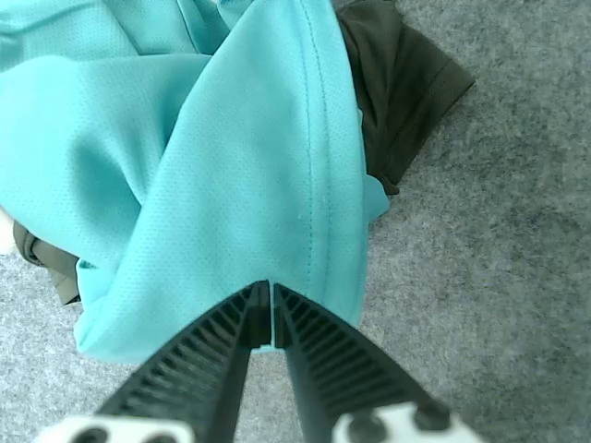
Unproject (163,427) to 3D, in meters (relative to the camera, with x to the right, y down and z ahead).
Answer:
(-0.022, 0.035, 0.071)

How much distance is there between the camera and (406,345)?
0.26 meters

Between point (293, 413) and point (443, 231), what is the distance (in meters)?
0.15

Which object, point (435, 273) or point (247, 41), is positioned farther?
point (435, 273)

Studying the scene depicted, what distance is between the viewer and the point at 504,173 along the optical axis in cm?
24.6

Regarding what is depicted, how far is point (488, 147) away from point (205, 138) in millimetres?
184

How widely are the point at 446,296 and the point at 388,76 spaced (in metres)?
0.14

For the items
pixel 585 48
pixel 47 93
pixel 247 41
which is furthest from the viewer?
pixel 585 48

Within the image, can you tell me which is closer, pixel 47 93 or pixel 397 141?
pixel 47 93

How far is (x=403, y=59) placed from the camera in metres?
0.24

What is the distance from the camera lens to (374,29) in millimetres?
212

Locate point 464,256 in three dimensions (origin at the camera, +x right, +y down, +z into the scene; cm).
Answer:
(10.3, 2.0, 25.3)

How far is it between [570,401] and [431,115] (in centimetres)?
19.2

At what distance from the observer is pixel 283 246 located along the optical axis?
0.432 ft

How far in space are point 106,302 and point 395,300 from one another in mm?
181

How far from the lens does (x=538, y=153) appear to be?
24.3cm

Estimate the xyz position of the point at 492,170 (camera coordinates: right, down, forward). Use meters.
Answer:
(0.117, -0.031, 0.247)

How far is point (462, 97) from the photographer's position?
24.5cm

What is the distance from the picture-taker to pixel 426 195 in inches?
9.94

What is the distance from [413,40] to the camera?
0.24m

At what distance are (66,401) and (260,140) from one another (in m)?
0.27

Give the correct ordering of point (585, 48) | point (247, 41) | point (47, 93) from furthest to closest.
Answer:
1. point (585, 48)
2. point (247, 41)
3. point (47, 93)

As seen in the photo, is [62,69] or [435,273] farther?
[435,273]
